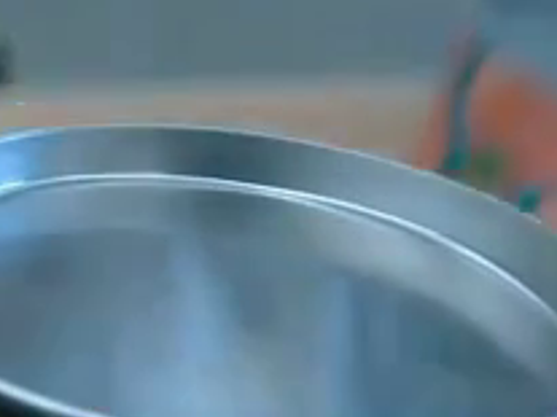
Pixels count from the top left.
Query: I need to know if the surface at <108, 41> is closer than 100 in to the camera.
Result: Yep
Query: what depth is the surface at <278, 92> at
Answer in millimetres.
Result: 316 mm
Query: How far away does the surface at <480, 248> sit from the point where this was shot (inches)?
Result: 4.3 in
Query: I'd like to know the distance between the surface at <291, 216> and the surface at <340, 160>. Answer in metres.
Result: 0.009 m
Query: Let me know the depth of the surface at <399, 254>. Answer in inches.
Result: 4.3 in
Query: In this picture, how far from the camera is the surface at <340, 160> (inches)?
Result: 4.4 in
